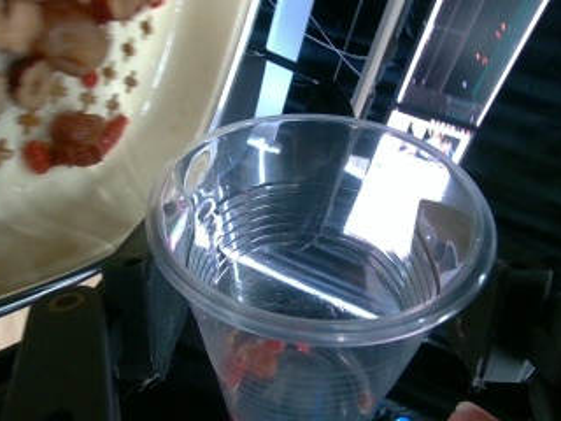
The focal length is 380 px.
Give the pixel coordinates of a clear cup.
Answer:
[321,264]

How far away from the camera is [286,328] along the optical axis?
0.201 ft

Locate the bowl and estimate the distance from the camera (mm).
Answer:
(27,218), 99 mm

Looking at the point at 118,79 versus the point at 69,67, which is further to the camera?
the point at 118,79

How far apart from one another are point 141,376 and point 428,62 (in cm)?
171.2

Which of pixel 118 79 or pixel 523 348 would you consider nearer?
pixel 523 348

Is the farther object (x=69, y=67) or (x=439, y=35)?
(x=439, y=35)

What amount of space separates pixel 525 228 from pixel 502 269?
220.3 centimetres

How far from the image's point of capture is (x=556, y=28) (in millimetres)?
1555

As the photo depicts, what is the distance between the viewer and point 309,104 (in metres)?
0.84

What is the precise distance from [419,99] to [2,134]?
1.70m

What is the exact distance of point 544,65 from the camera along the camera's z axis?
63.74 inches

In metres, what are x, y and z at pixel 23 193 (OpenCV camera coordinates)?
(-0.069, -0.004, 0.099)

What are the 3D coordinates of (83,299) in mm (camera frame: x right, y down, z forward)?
(-36, 16, 67)

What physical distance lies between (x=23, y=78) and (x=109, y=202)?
0.05m

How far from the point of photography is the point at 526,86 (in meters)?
1.66

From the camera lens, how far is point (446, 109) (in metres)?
1.60

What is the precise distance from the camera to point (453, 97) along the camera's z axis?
1.58 metres

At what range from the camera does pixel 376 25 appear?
160.7 cm
